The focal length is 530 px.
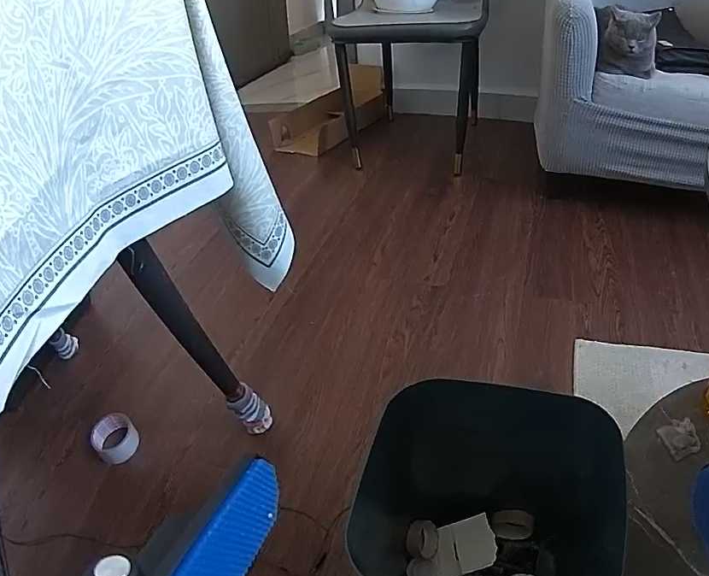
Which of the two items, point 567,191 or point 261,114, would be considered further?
point 261,114

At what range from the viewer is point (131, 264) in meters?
0.586

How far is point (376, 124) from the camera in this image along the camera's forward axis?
1807 mm

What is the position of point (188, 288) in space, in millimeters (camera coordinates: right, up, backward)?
(-387, 2, -1171)

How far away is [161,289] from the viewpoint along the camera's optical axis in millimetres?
623

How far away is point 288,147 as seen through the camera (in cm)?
169.5

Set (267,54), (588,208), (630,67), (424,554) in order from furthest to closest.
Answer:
(267,54), (588,208), (630,67), (424,554)

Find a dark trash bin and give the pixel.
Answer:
(392, 567)

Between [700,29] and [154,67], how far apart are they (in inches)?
57.75

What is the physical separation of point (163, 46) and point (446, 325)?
71.2 cm

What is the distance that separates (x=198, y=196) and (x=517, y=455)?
0.426 meters

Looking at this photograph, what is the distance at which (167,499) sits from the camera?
744mm

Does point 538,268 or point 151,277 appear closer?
point 151,277

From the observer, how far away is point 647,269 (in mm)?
1019

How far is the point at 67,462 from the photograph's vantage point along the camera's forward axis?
819 millimetres

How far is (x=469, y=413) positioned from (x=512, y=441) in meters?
0.061

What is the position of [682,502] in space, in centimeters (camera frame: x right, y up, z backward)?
(36.4, -24.9, -47.6)

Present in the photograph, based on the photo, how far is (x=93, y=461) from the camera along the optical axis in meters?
0.816
